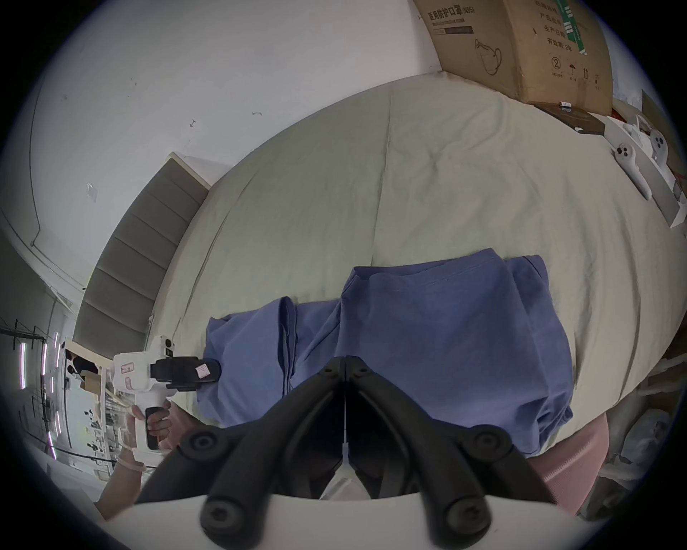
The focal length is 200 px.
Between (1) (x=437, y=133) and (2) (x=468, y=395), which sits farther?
(1) (x=437, y=133)

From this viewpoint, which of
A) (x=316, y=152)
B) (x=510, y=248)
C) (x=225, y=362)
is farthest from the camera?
(x=316, y=152)

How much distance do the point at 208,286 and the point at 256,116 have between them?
93.4 cm

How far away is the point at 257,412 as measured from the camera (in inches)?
7.53

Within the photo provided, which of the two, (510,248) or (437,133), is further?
(437,133)

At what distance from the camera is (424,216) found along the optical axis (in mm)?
228

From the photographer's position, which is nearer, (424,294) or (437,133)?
(424,294)

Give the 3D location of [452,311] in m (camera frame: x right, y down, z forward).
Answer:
(0.096, 0.032, 0.162)

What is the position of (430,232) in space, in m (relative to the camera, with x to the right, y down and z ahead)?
(0.099, -0.049, 0.215)

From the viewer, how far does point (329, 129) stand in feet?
1.74

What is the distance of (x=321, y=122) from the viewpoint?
0.61 meters

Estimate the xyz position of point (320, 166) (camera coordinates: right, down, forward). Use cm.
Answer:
(-5.1, -24.2, 40.9)

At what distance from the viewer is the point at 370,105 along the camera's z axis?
0.52m

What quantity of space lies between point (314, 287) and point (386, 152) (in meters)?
0.28

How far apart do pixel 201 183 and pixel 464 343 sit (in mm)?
1484

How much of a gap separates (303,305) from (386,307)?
10.2 centimetres

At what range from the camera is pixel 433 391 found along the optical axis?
0.14 metres

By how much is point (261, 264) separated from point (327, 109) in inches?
31.95

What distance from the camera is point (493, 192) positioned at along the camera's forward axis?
0.20 m

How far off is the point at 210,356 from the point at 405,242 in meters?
0.34

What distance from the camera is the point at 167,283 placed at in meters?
0.63

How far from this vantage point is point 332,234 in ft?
0.93

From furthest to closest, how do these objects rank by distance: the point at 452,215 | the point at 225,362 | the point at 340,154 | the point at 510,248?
1. the point at 340,154
2. the point at 225,362
3. the point at 452,215
4. the point at 510,248
